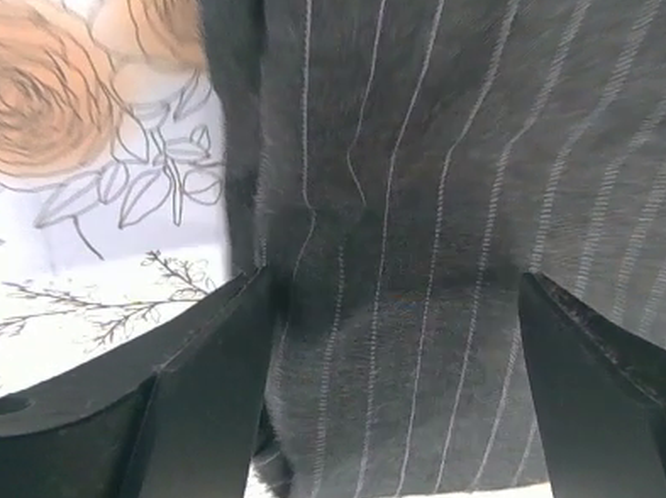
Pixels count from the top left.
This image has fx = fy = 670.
Operator: Identify whichever of pixel (441, 393) and pixel (397, 80) lies farther from the camera.
Robot: Of pixel (441, 393) and pixel (397, 80), the more distant from the viewpoint is pixel (441, 393).
Operator: Depth reading at pixel (160, 392)? Answer in cm.
Robot: Seen from the camera, pixel (160, 392) lies at a depth of 8.5 centimeters.
Operator: Distance to pixel (334, 417) exceeds distance to pixel (441, 53) by how much? Answer in cm.
Robot: The distance from the camera to pixel (334, 417) exceeds that to pixel (441, 53) by 4.7 centimeters.
